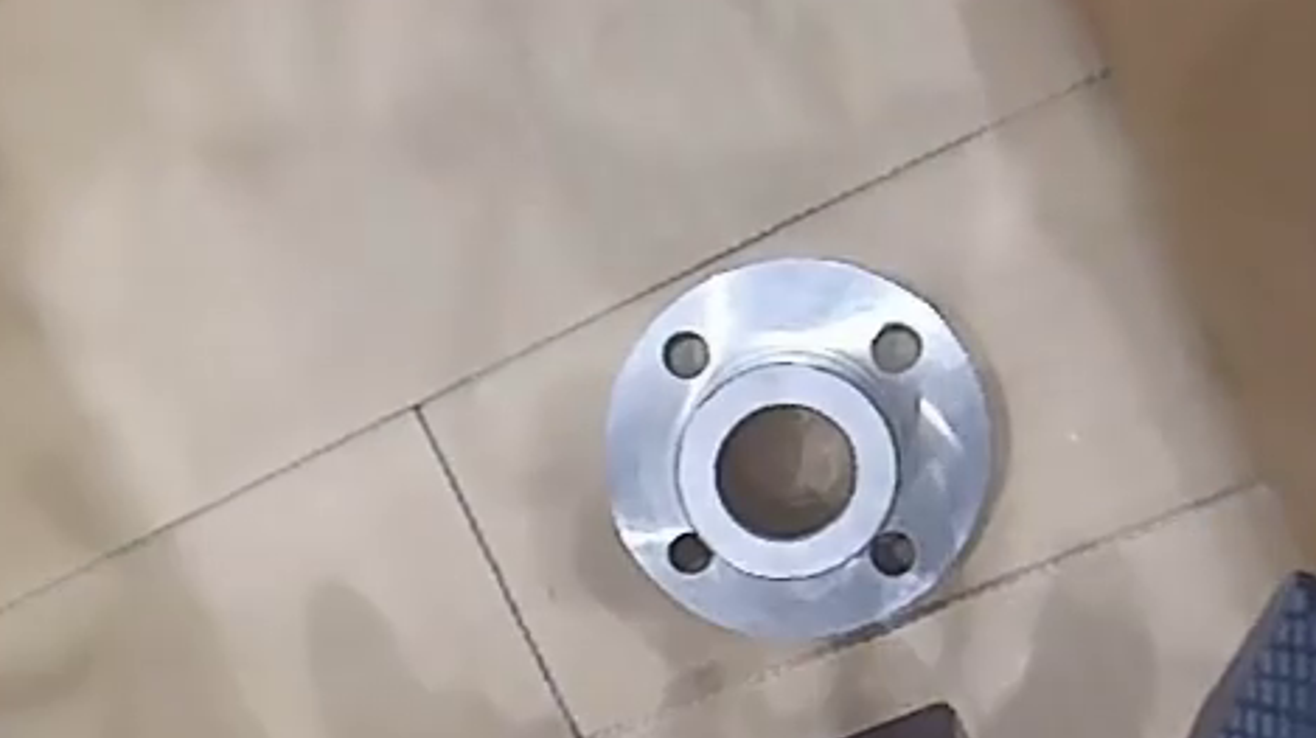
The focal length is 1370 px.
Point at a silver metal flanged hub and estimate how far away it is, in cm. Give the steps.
Location: (801, 425)
Edge pixels: (607, 448), (994, 448)
Size in the image = 994 - 607 = 387 px
Real size: about 5.8 cm
Distance = focal length * real size / size in the image = 1370 * 5.8 / 387 = 20.5 cm
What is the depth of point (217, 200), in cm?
22.6
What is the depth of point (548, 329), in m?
0.218
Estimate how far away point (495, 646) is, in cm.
23.3
